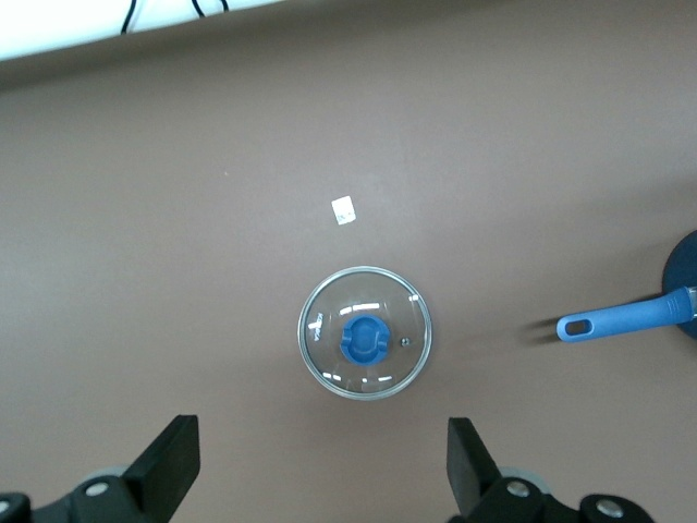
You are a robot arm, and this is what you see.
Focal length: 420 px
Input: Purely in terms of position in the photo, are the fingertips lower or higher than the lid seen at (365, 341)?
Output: lower
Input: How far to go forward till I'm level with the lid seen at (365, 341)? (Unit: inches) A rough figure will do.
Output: about 14 inches
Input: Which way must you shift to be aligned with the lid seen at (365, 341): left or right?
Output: right
